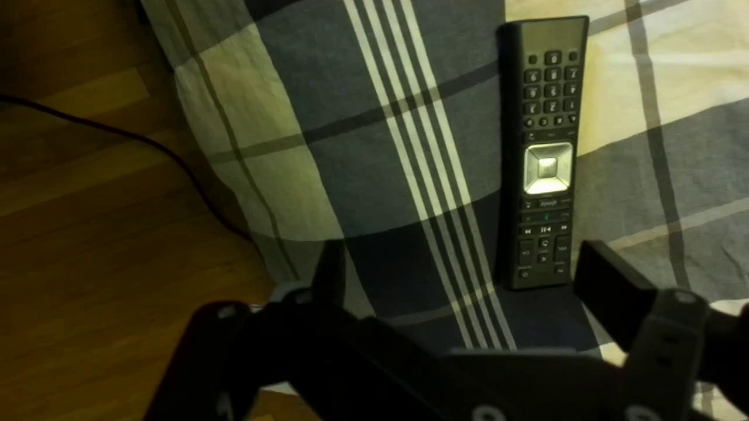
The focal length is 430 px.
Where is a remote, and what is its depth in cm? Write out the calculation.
Pixel: (542, 44)
Endpoints: (502, 151), (575, 153)
Apparent size = sqrt((575 - 502)^2 + (153 - 151)^2) = 73 px
Physical size ≈ 4.7 cm
Distance from the camera = focal length * physical size / apparent size = 430 * 4.7 / 73 = 27.7 cm
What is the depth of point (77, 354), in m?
1.061
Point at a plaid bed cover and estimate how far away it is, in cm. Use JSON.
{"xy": [339, 89], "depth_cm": 27.6}
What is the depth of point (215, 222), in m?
0.983
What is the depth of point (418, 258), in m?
0.316
